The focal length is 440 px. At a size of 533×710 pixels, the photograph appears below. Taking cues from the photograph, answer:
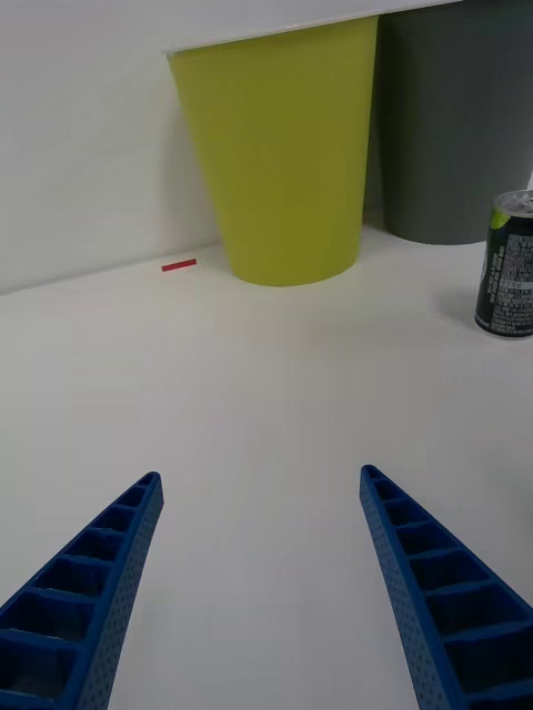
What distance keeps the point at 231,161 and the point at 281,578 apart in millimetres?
349

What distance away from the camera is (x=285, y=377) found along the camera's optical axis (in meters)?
0.355

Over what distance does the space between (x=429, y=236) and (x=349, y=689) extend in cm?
46.5

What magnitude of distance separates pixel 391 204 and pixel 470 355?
266mm

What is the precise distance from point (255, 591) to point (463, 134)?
0.449 metres

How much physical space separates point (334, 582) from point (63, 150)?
52.6 centimetres

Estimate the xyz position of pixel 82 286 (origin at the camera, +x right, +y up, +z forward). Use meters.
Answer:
(-0.236, 0.091, 0.563)

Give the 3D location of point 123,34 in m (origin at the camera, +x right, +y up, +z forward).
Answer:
(-0.148, 0.338, 0.453)

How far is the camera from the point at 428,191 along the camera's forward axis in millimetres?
480

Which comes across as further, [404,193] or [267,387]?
[404,193]

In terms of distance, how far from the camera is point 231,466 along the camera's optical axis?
0.285 m

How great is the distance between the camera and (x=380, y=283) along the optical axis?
1.504ft

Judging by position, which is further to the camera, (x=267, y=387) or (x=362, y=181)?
(x=362, y=181)

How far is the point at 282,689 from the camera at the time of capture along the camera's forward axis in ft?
0.577

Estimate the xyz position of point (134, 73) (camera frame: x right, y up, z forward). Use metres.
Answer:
(-0.143, 0.312, 0.474)

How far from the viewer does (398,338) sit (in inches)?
14.79

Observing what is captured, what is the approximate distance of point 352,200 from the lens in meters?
0.451

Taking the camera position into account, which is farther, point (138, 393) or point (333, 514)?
point (138, 393)

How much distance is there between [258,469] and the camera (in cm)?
27.8

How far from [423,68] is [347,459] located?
375 millimetres

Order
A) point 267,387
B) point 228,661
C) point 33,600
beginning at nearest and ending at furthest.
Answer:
1. point 33,600
2. point 228,661
3. point 267,387

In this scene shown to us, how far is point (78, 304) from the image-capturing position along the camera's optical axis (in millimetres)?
525

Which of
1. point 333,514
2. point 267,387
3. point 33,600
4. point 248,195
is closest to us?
point 33,600
